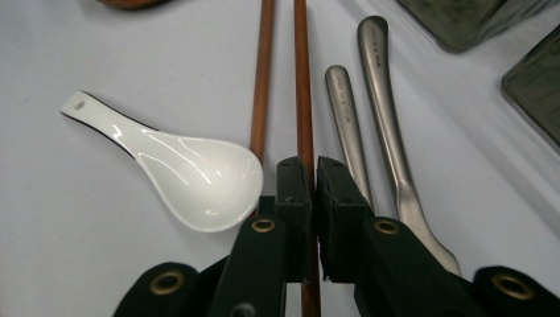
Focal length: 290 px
Q: I'd like the distance from the camera to the point at x=58, y=172. In millimetres, please.
A: The depth is 152 millimetres.
Q: What distance separates the point at x=539, y=205 from the camera (millimetres)?
A: I'd estimate 128 millimetres.
Q: I'd like the distance from the camera to the point at x=182, y=260. In millimetres, please.
A: About 130 millimetres from the camera.
Q: The point at x=318, y=60 is how far from the point at x=539, y=205 (millimetres)?
A: ~129 millimetres
Q: Is the point at x=318, y=60 in front of the point at x=415, y=152, as seen from the camera? Write 1 for yes and 0 for no.
A: 0
Q: please estimate depth for the point at x=287, y=29
In millimetres, please.
A: That's 178 millimetres.
Q: How far back from the lens is the point at x=82, y=223 (millimetres)?
A: It's about 140 millimetres away.
